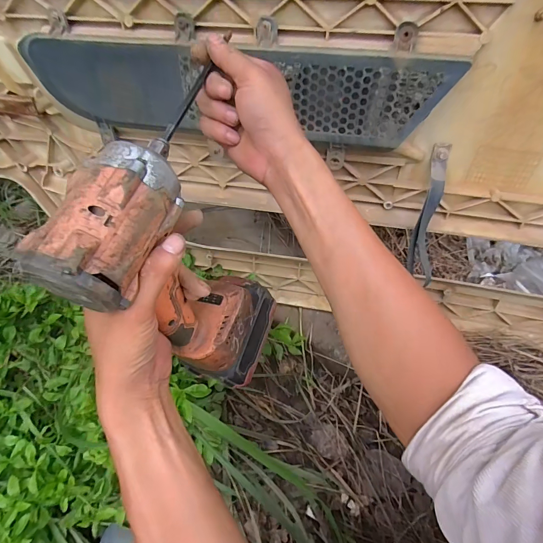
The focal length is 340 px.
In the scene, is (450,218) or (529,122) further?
(450,218)

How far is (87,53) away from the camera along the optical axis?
43.8 cm

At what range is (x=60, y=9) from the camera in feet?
1.412

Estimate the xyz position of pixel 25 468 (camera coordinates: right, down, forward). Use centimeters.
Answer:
(-32.3, 25.9, 45.0)

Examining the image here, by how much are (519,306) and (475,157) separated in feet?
0.945

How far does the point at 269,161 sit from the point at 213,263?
1.313 ft

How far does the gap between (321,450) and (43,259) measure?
1.862 feet

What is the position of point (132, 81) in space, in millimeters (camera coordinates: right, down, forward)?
(-182, -251, 451)

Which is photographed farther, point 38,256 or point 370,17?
point 370,17

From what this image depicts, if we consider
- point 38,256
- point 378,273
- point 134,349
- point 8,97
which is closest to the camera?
point 38,256

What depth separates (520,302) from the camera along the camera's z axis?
1.885ft

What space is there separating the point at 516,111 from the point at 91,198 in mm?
468

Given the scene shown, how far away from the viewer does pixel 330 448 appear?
60.0 centimetres

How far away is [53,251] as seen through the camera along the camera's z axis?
0.621ft

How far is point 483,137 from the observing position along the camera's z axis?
433 millimetres

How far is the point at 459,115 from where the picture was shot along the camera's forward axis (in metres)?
0.424

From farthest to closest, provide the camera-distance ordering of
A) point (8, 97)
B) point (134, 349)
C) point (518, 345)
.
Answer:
point (518, 345)
point (8, 97)
point (134, 349)

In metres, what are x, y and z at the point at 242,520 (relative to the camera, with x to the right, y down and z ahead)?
(-0.048, 0.408, 0.561)

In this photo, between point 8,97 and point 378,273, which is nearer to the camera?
point 378,273

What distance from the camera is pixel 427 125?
441 mm

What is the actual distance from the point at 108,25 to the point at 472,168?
1.670ft

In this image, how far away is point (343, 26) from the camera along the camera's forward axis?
387mm

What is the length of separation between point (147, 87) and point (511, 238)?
0.541 metres
